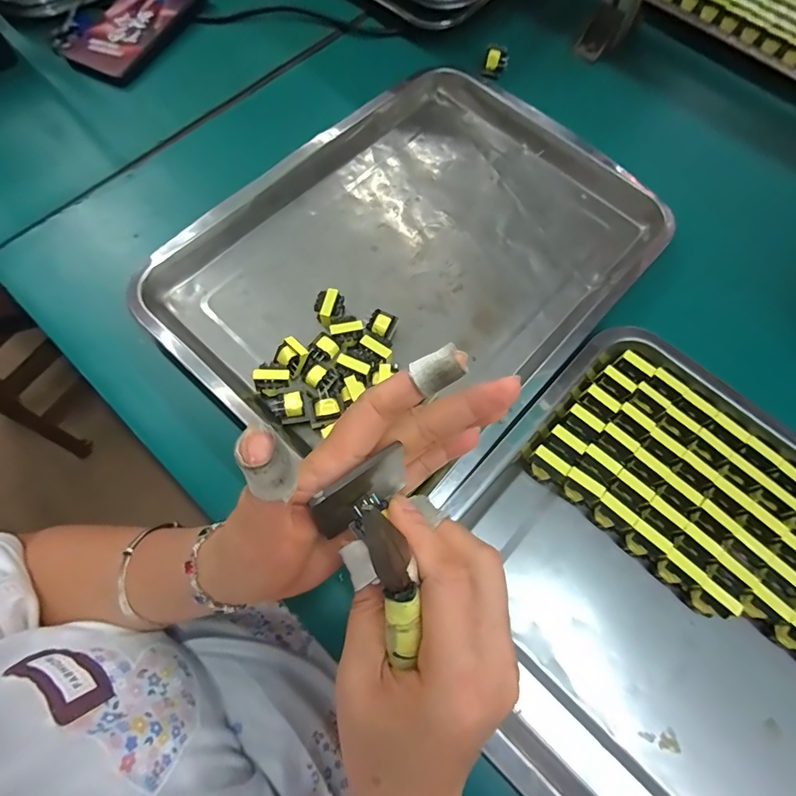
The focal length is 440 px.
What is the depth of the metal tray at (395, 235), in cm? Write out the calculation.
Edges: (519, 101), (237, 420)
Physical size ≈ 35.1 cm
Apparent size = sqrt((519 - 237)^2 + (420 - 101)^2) = 426 px
Distance from the camera = focal length * physical size / apparent size = 440 * 35.1 / 426 = 36.3 cm
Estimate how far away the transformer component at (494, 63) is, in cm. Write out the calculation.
Edges: (498, 46), (490, 78)
Physical size ≈ 3.3 cm
Apparent size = sqrt((498 - 490)^2 + (78 - 46)^2) = 33 px
Distance from the camera = focal length * physical size / apparent size = 440 * 3.3 / 33 = 44.0 cm
